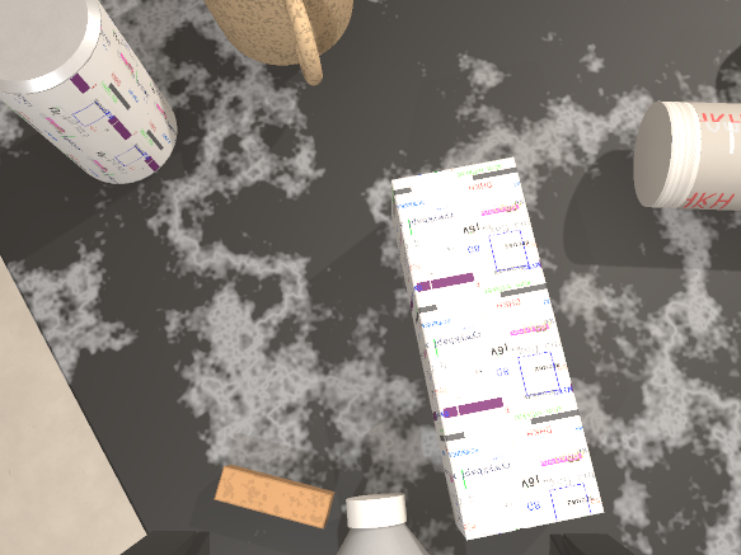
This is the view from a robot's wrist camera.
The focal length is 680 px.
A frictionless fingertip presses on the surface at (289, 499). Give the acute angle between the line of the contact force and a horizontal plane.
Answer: approx. 90°
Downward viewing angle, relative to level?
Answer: approx. 77°
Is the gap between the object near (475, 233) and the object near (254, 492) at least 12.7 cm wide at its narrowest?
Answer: nope
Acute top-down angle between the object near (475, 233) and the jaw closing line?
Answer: approx. 79°
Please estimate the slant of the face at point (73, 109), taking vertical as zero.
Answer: approx. 0°
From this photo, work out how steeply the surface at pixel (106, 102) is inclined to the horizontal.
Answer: approx. 90°
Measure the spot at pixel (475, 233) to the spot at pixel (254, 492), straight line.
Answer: approx. 17.8 cm
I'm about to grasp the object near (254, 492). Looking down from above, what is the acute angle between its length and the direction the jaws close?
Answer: approx. 14°
